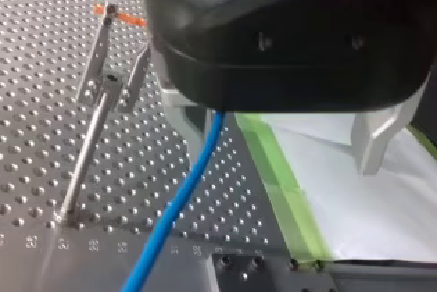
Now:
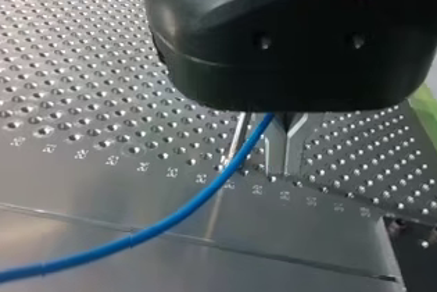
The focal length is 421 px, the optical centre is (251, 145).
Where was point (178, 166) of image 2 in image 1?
[3, 230]
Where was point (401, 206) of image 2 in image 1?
[228, 238]
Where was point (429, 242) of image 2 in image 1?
[248, 274]
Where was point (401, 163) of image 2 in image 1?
[229, 191]
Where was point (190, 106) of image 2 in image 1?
[14, 148]
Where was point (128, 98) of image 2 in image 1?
out of view
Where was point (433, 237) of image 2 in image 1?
[252, 268]
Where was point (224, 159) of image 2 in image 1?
[56, 213]
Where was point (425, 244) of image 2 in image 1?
[245, 275]
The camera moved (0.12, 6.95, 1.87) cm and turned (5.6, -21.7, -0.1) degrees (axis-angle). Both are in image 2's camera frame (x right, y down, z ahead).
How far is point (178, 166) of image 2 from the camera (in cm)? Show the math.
Match in image 1: (3, 230)
Lens distortion: small
With the camera's turn undone = (3, 230) rotated by (-5.6, 21.7, 0.1) degrees = (183, 260)
Parallax in y = 260 − 166 = 94 px
Pixels from centre = 260 − 145 = 115 px
Depth = (focal length × move down − pixels from centre × move ahead) ÷ parallax = (421 × 6.95 − 115 × 1.87) ÷ 94 = (2925.95 − 215.05) ÷ 94 = 2710.9 ÷ 94 = 28.8 cm
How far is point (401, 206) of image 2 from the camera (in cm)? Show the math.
Match in image 1: (228, 238)
Lens distortion: small
With the camera's turn undone = (228, 238) rotated by (-5.6, 21.7, 0.1) degrees = (394, 289)
Parallax in y = 289 − 206 = 83 px
Pixels from centre = 289 − 145 = 144 px
Depth = (focal length × move down − pixels from centre × move ahead) ÷ parallax = (421 × 6.95 − 144 × 1.87) ÷ 83 = (2925.95 − 269.28) ÷ 83 = 2656.67 ÷ 83 = 32.0 cm
